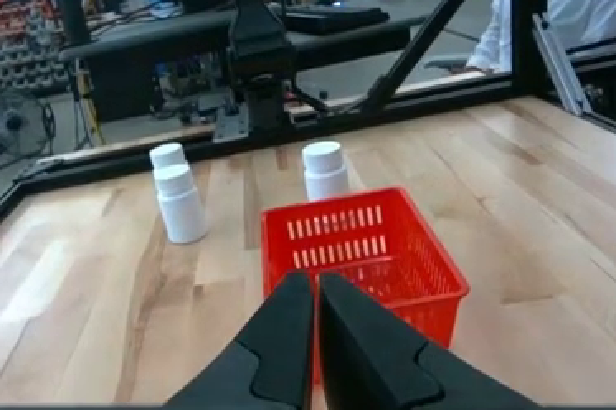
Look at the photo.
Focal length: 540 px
L/R offset to the red basket located at [362, 237] (m) = right 0.065
gripper lateral delta to the bottle cap located at [321, 154] (m) = right 0.038
the white-capped bottle located at [174, 182] left-right relation to gripper = left
